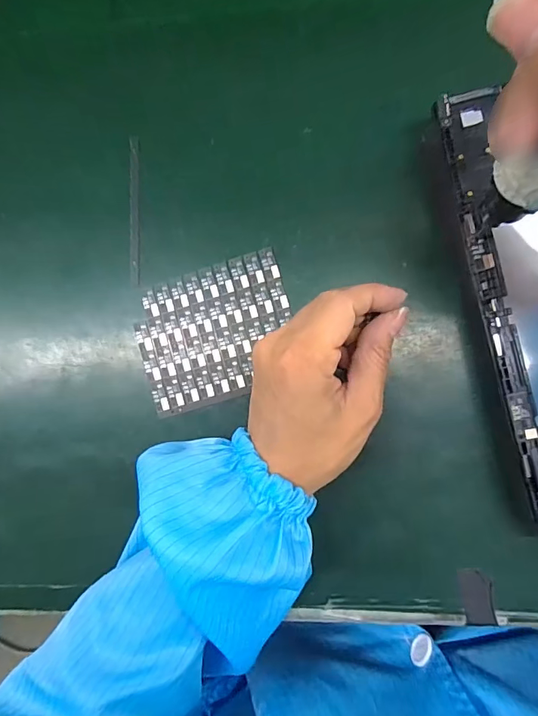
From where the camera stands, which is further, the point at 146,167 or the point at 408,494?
the point at 146,167

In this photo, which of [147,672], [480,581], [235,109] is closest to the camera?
[147,672]

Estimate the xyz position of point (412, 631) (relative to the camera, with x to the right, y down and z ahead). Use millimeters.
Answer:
(102, 195, 312)

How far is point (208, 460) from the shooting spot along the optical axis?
23.6cm

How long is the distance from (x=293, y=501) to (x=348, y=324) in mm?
93

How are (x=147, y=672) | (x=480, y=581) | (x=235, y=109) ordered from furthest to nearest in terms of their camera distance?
(x=235, y=109) > (x=480, y=581) > (x=147, y=672)

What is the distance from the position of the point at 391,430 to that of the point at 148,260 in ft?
0.62

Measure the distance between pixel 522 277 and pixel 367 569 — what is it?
21.9cm

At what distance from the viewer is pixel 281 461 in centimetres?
22.1

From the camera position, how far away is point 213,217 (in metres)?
0.29

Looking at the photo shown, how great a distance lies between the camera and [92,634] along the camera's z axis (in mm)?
226

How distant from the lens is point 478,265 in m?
0.24

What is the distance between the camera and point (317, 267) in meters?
0.28

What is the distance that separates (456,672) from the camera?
0.872 ft

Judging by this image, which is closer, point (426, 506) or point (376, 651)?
point (426, 506)

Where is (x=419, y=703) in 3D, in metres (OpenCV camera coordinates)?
(0.086, 0.199, 0.251)

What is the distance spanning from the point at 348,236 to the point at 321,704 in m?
0.28

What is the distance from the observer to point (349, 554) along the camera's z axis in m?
0.27

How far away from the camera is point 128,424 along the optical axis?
0.29 metres

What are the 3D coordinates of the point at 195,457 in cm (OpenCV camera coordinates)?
(-4.0, 5.4, 23.9)

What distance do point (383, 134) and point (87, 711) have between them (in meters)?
0.35

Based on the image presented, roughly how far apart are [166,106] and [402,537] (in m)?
0.32

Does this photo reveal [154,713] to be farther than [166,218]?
No
